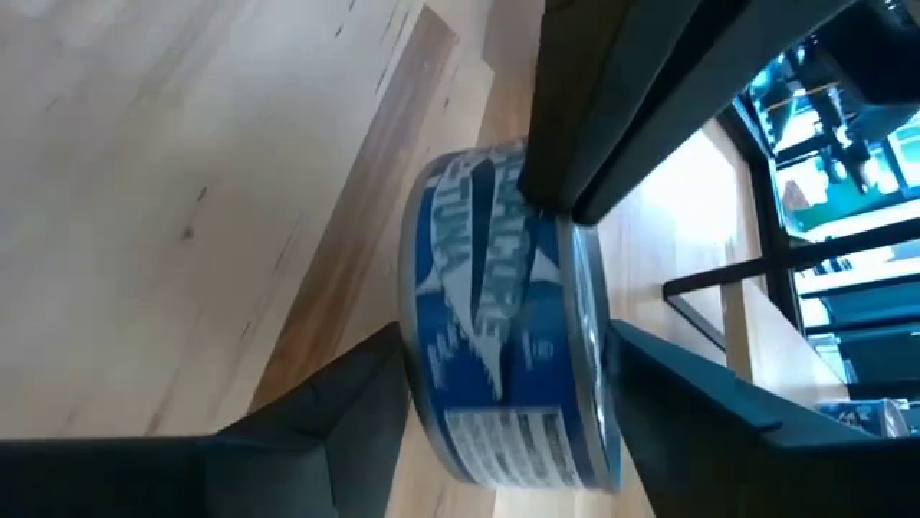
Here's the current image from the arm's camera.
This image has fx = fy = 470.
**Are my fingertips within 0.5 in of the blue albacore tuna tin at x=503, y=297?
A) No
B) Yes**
A) No

